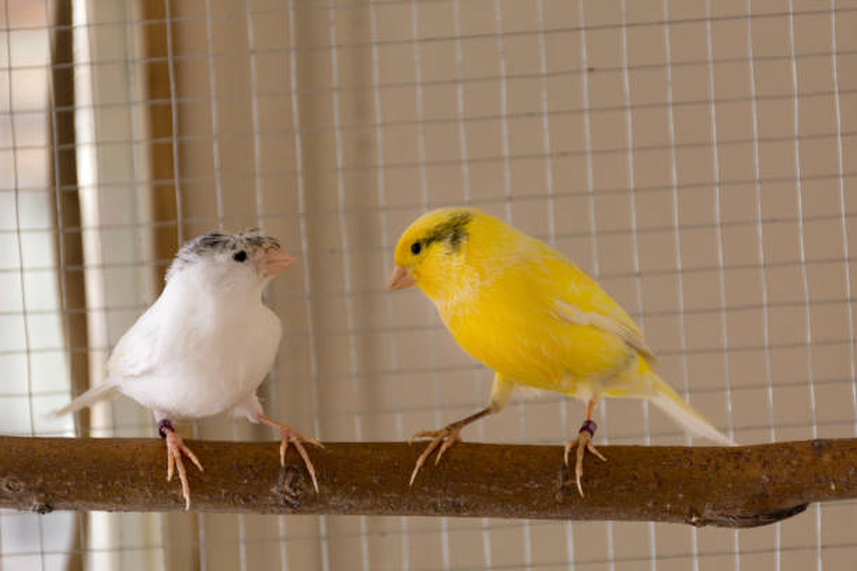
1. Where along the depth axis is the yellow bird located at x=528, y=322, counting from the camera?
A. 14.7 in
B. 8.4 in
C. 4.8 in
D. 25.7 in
A.
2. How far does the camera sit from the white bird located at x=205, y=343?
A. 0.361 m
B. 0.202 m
A.
